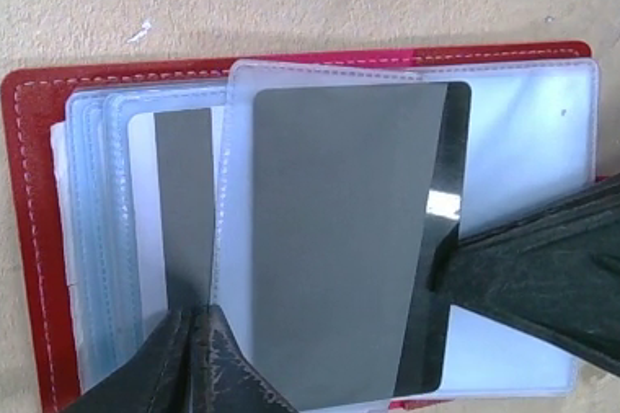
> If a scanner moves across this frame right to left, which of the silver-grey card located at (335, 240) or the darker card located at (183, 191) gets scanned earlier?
the silver-grey card
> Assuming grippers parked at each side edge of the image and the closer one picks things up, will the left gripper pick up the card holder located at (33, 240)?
yes
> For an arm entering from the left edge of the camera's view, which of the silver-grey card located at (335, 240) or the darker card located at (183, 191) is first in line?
the darker card
